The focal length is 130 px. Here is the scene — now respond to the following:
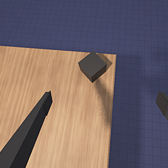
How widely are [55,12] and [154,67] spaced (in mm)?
984

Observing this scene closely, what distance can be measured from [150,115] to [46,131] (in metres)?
0.874

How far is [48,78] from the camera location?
0.232 m

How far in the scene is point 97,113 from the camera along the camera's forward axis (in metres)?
0.206

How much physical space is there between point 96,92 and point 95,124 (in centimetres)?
4.9

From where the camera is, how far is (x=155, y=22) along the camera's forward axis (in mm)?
1103

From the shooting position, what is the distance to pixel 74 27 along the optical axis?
1.173m

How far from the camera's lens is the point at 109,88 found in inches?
8.49

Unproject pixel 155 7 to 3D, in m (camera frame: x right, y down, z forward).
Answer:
(0.629, -0.672, 1.144)

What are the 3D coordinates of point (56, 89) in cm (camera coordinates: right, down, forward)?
(-4.6, 0.8, 22.6)

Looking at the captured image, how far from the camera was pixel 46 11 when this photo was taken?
1.257m

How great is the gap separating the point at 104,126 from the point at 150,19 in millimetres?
1228

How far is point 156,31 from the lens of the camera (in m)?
1.075

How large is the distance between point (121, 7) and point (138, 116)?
952 millimetres

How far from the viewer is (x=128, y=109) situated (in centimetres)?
92.8

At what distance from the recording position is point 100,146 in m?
0.193

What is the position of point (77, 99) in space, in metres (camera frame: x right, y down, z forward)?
(-0.010, 0.024, 0.216)

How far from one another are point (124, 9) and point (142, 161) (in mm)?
1196
